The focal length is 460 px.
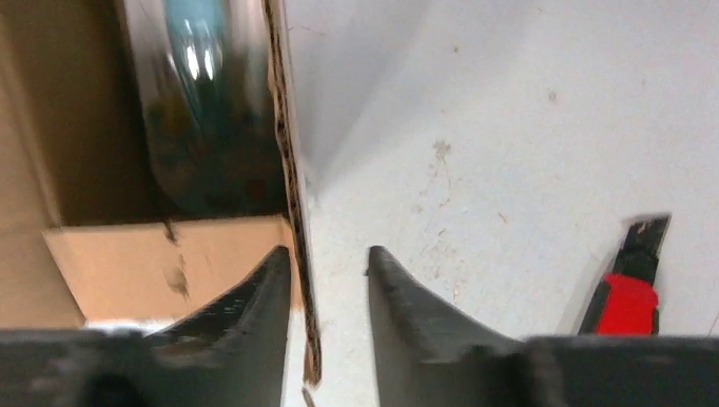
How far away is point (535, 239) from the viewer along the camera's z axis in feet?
0.911

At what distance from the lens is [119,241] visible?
0.539 feet

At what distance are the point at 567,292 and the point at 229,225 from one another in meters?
0.207

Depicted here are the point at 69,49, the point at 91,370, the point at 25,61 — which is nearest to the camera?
the point at 91,370

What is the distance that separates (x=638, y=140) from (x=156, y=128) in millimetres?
268

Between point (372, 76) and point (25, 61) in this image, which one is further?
point (372, 76)

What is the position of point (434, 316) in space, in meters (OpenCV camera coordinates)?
(0.014, 0.022, 0.089)

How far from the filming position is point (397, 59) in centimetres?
30.0

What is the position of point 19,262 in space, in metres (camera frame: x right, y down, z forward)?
(-0.129, 0.022, 0.163)

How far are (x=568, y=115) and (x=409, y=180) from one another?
10.1 centimetres

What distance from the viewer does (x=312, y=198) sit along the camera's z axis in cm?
31.4

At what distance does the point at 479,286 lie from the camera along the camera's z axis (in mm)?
285

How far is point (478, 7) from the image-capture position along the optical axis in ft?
0.945

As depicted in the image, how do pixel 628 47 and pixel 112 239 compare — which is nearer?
pixel 112 239

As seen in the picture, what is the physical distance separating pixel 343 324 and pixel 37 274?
18.7 centimetres

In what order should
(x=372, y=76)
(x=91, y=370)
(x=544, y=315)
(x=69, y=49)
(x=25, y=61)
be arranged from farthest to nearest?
(x=372, y=76) → (x=544, y=315) → (x=69, y=49) → (x=25, y=61) → (x=91, y=370)

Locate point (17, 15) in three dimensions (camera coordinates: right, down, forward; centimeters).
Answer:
(-11.9, -6.5, 14.8)

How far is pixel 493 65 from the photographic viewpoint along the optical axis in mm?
285

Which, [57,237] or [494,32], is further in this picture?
[494,32]

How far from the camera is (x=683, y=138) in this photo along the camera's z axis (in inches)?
10.23

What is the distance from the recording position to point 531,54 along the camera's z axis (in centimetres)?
28.0

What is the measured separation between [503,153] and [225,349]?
24.6 centimetres

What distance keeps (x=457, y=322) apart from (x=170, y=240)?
4.65 inches
